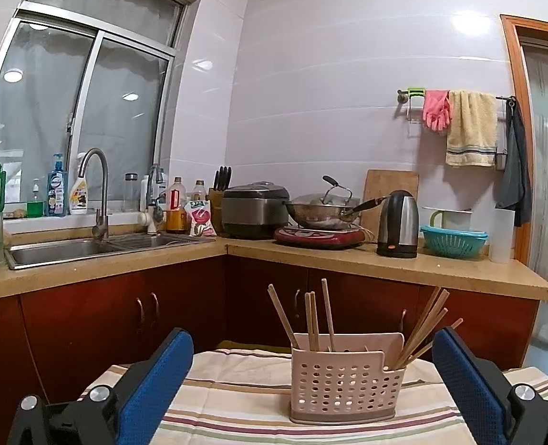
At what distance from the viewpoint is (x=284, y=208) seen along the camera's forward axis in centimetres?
131.3

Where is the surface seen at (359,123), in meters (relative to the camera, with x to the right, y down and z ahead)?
(0.424, -0.516, 1.403)

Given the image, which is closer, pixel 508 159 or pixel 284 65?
pixel 508 159

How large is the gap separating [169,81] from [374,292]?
5.321 feet

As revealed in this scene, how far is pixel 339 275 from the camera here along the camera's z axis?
87.8 centimetres

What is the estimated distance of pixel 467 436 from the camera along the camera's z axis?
11.85 inches

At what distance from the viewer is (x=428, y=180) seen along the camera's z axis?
1221 mm

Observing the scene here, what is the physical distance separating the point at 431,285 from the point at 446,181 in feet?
2.23

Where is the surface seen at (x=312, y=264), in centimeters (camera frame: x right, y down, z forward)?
(12.2, 13.4, 92.1)

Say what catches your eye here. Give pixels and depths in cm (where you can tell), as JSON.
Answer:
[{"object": "pink perforated utensil holder", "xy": [346, 388], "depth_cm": 38.5}, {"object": "sink", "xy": [75, 247]}, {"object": "L-shaped kitchen counter", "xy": [385, 266], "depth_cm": 79.3}, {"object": "teal colander", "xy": [454, 240], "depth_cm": 91.8}, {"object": "kettle", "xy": [397, 223], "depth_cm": 91.6}, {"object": "rice cooker", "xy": [254, 209], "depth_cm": 123.9}]

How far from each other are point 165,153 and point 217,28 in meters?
0.95

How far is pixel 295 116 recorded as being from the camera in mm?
1609

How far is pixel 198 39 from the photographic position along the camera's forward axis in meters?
1.57

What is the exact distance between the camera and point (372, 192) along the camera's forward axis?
52.83 inches

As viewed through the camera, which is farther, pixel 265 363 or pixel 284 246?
pixel 284 246

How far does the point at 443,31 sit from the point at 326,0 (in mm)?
781

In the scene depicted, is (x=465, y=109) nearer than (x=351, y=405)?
No

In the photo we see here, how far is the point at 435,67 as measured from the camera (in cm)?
116.3
